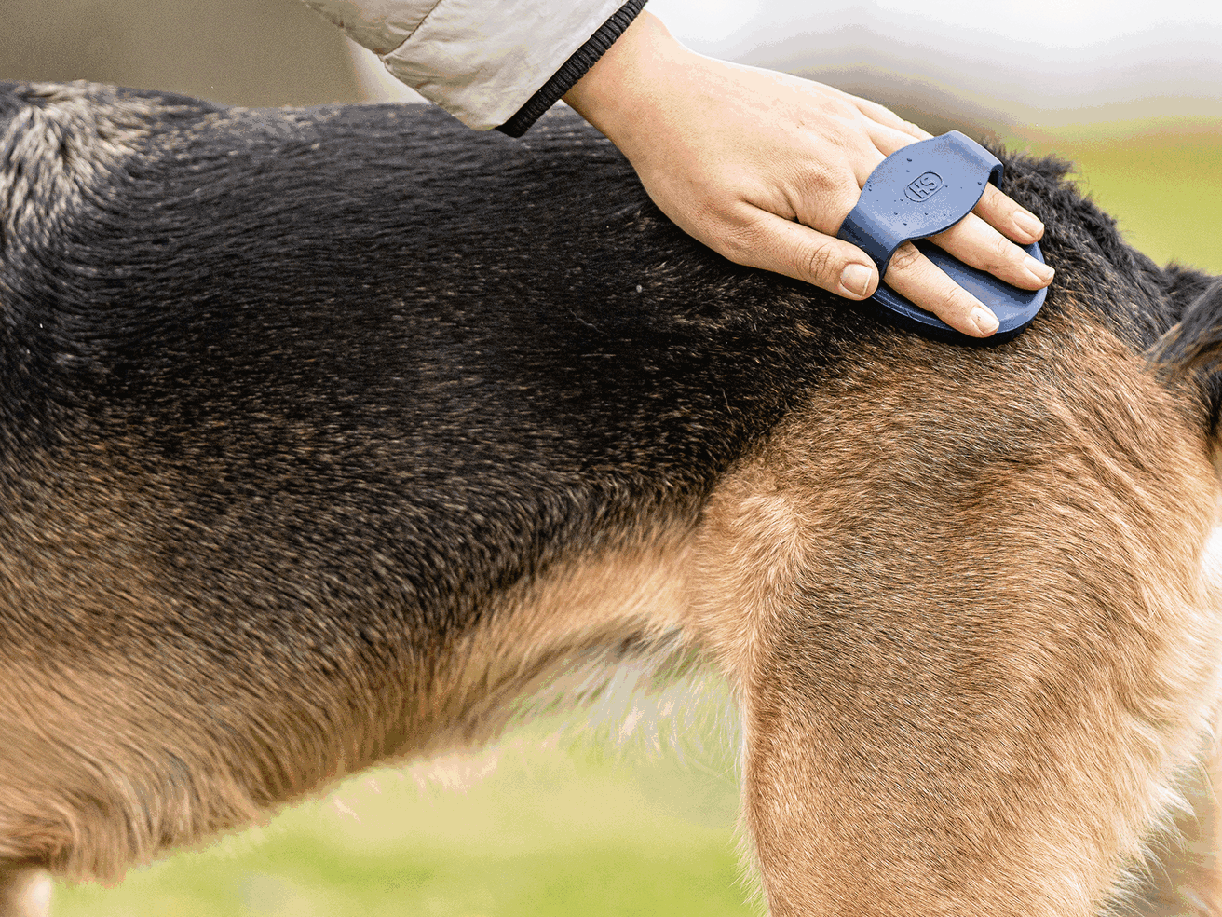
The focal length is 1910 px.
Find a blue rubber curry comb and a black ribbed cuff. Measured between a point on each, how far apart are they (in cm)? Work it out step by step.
Blue rubber curry comb: pixel (925, 212), depth ≈ 69.2 cm
Black ribbed cuff: pixel (576, 64), depth ≈ 70.2 cm
Gap in the image plane ≈ 13.8 cm
Depth gap = 70.2 - 69.2 = 1.0 cm
Distance = sqrt(gap in the image plane^2 + depth gap^2) = sqrt(13.8^2 + 1.0^2) = 13.8 cm
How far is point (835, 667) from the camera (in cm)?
67.3
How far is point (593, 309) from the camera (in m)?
0.71
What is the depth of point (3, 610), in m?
0.72
